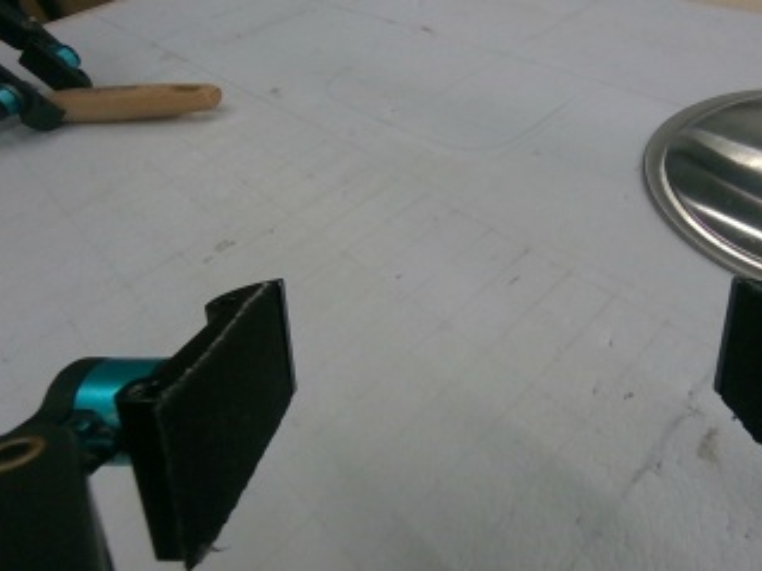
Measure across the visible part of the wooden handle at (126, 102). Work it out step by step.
Actual span: about 9.8 cm
Opposite edges: (63, 107), (220, 97)
Span in the image = sqrt((220 - 63)^2 + (107 - 97)^2) = 157 px
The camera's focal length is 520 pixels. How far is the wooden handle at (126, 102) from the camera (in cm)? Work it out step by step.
Depth = focal length * actual span / span in the image = 520 * 9.8 / 157 = 32.5 cm
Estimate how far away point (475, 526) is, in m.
0.138
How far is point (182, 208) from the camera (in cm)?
25.3
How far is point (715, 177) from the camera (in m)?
0.217
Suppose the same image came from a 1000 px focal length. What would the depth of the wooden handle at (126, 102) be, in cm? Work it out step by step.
Depth = focal length * actual span / span in the image = 1000 * 9.8 / 157 = 62.4 cm
